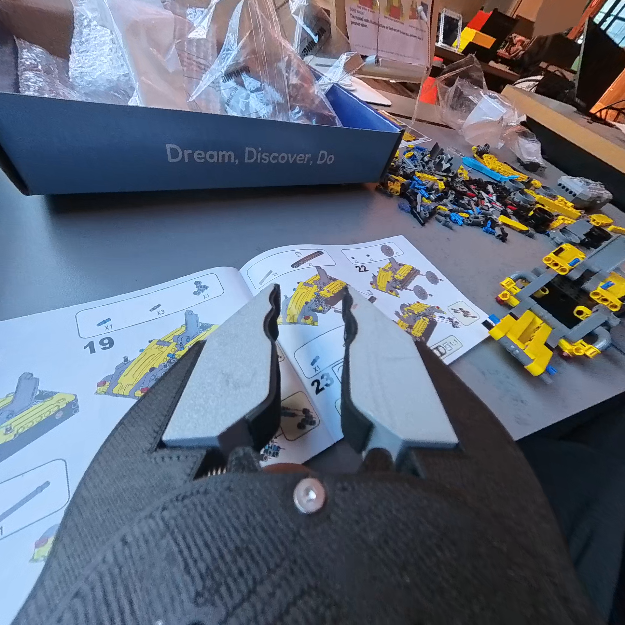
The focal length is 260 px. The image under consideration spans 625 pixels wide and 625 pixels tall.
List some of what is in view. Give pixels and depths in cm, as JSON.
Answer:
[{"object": "grey table", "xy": [169, 236], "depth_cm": 18.8}]

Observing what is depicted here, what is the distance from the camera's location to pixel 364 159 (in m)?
0.273

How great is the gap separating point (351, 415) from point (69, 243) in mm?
200

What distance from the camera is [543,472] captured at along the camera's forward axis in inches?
9.95

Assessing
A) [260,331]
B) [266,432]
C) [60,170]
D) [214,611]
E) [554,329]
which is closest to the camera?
[214,611]

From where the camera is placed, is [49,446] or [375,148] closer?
[49,446]

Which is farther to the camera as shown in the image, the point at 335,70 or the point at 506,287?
the point at 335,70

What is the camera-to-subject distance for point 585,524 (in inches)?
8.65

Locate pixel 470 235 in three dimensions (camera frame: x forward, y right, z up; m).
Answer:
(0.313, 0.189, 0.092)

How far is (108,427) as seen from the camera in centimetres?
11.2

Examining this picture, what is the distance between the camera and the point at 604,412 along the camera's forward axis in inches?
13.16

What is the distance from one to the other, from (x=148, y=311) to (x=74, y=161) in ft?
0.339

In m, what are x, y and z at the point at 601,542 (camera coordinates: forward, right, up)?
(0.211, 0.232, -0.185)

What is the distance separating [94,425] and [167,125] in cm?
17.6

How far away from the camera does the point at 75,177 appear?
16.4 cm

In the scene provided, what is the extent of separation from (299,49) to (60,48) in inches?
9.51

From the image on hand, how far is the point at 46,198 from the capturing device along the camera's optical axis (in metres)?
0.181

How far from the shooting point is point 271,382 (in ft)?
0.254
